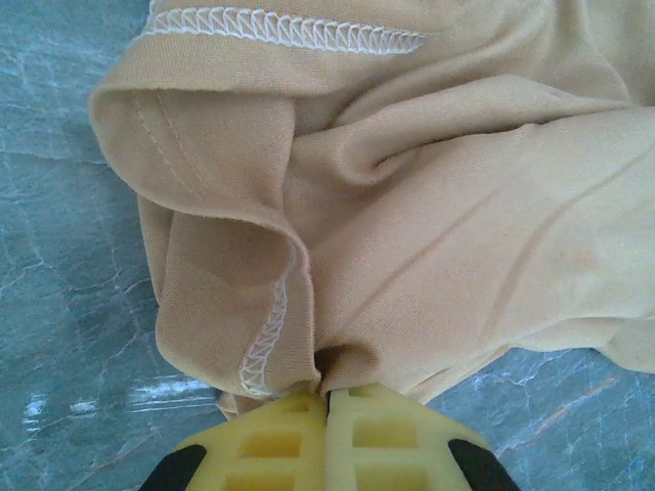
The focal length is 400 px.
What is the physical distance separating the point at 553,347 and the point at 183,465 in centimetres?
14.9

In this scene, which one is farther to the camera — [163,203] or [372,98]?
[372,98]

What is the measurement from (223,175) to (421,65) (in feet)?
0.219

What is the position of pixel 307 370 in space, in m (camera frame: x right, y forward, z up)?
(-0.003, 0.082, -0.025)

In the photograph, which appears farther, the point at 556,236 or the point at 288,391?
the point at 556,236

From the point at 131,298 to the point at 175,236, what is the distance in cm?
2.8

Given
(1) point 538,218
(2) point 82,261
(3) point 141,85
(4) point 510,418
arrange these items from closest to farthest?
(3) point 141,85 < (2) point 82,261 < (1) point 538,218 < (4) point 510,418

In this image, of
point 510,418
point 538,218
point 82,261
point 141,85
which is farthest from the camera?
point 510,418

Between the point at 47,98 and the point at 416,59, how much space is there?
9.5cm

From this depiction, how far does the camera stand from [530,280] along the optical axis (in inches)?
4.80

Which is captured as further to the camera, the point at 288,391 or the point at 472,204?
the point at 472,204

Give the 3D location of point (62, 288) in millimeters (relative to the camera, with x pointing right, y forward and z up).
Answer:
(-66, 102, -11)

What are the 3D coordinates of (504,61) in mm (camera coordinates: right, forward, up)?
(59, 129, 60)

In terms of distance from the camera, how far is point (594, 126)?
0.128 metres

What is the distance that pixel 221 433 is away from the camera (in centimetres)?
6.9

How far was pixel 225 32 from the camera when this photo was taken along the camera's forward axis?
0.083 m

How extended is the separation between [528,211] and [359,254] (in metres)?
0.064

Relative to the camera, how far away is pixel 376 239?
0.093 m

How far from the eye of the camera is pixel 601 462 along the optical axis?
20.4 centimetres

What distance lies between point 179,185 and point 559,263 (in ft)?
0.380

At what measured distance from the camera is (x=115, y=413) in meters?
0.113

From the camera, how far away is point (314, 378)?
0.270ft

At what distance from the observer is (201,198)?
0.088 meters
